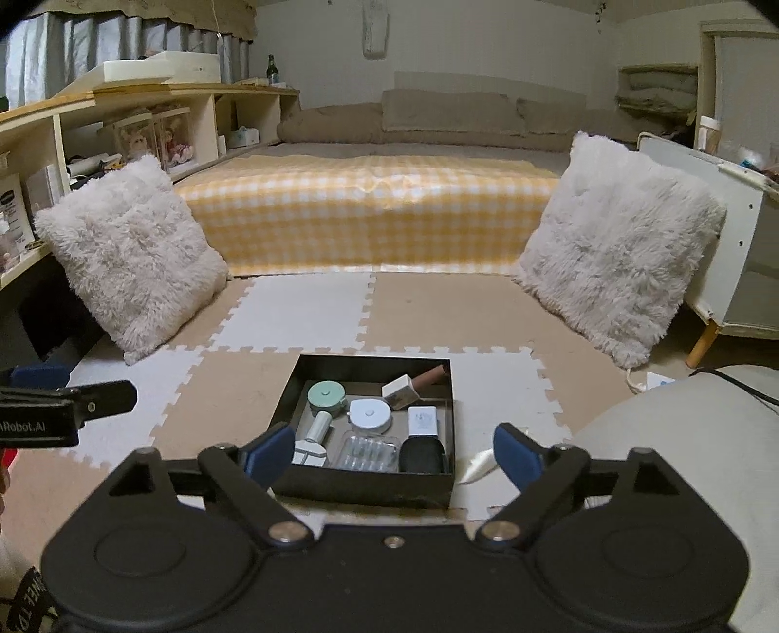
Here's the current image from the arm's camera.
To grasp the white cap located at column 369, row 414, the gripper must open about 2.2 inches.
